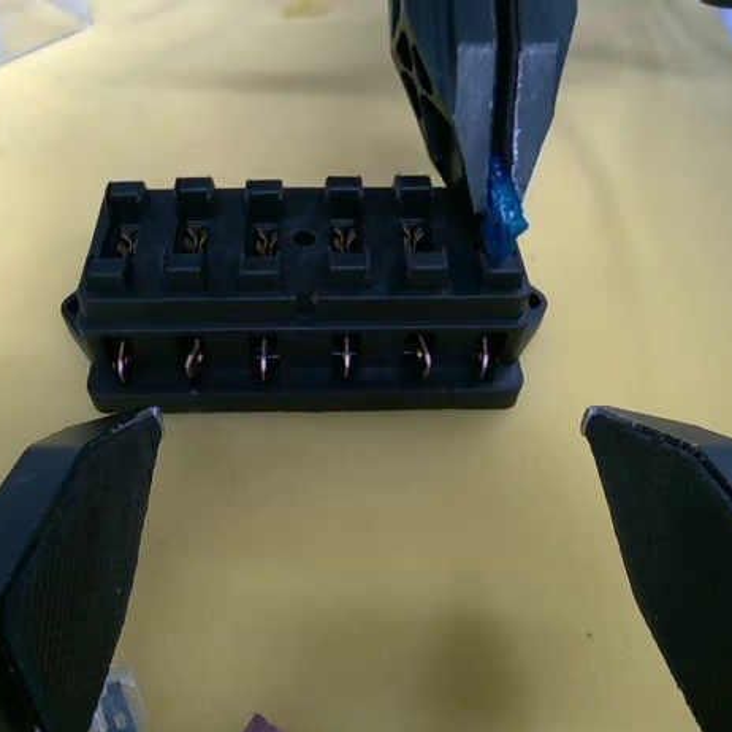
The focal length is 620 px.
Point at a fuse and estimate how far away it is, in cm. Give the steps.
Position in the image: (503, 205)
Endpoints: (501, 259), (511, 173)
Apparent size = sqrt((511 - 501)^2 + (259 - 173)^2) = 87 px
Real size: about 1.8 cm
Distance from the camera = focal length * real size / apparent size = 620 * 1.8 / 87 = 12.8 cm
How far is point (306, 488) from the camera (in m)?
0.129
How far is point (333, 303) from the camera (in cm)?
12.3
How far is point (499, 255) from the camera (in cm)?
12.3
